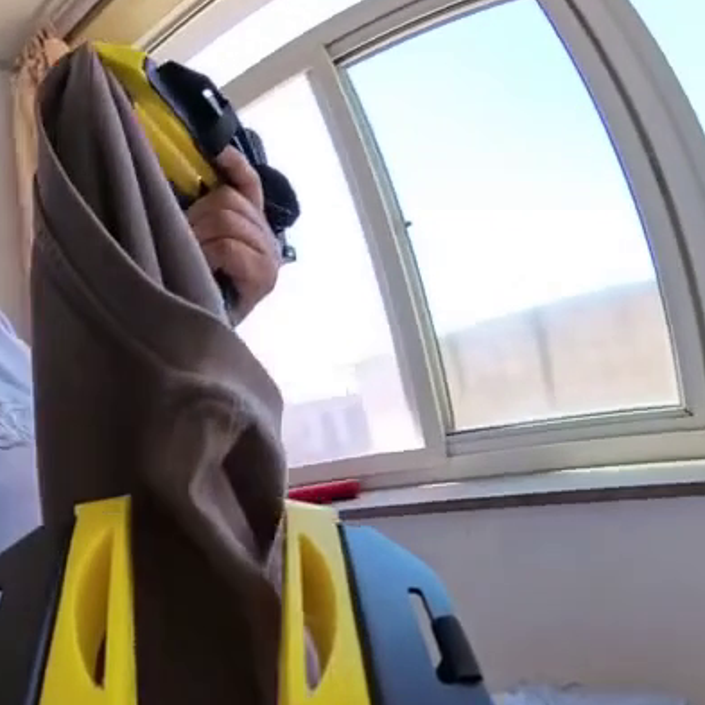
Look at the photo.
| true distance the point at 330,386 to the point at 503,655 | 38.7 inches |
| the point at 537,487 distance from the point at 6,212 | 80.7 inches |
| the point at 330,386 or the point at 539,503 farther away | The point at 330,386 |
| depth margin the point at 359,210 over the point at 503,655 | 24.1 inches |
